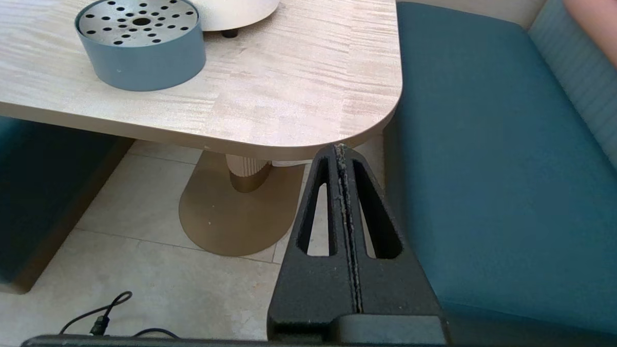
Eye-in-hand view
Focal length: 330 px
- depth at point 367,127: 31.0 cm.
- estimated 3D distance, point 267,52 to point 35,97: 24.0 cm.
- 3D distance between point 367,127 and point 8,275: 89.4 cm.
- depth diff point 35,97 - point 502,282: -19.9 cm.
